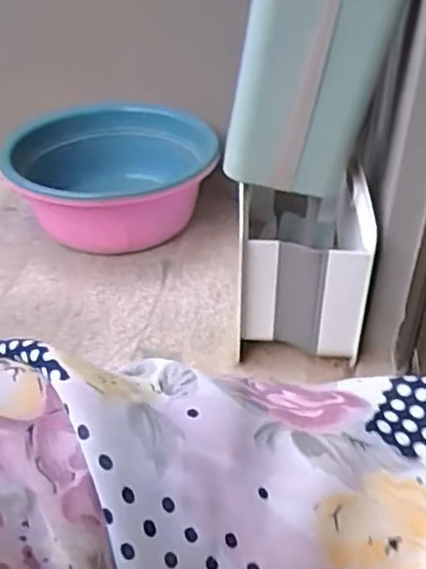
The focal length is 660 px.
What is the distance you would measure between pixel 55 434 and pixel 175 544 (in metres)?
0.04

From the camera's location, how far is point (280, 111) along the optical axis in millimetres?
1041

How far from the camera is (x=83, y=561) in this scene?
0.15 m

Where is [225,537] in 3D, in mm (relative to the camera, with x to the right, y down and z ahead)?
(3, 63, 163)

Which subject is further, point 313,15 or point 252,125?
point 252,125

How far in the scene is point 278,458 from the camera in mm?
180

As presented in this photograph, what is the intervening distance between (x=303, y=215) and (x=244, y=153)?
1.311 feet

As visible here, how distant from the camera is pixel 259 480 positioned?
0.569 ft

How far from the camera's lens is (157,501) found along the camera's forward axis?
0.16m

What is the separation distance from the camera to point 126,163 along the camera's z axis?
1.60m

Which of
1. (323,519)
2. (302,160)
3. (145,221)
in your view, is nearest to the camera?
(323,519)

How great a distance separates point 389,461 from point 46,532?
0.09 m

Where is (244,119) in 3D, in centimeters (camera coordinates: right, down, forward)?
(5.2, -26.9, 109.0)

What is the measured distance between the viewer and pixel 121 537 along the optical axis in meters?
0.15

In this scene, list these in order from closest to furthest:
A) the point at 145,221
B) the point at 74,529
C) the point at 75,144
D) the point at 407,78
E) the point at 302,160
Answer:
the point at 74,529 < the point at 407,78 < the point at 302,160 < the point at 145,221 < the point at 75,144

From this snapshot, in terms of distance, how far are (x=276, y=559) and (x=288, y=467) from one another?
2.4 centimetres

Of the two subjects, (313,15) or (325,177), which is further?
(325,177)

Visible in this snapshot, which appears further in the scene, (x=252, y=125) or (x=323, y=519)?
(x=252, y=125)

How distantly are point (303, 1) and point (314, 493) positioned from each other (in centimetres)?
91.1

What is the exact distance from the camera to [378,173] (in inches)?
42.59

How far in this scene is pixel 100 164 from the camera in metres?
1.61

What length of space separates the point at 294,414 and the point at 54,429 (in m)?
0.07

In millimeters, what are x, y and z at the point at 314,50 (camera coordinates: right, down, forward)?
(150, -343, 983)
